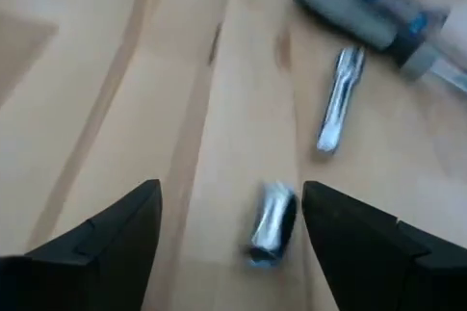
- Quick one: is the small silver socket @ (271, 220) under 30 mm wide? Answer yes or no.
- yes
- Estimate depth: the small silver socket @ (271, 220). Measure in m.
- Estimated at 0.108 m.
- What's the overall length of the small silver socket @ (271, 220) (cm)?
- 3.0 cm, roughly.
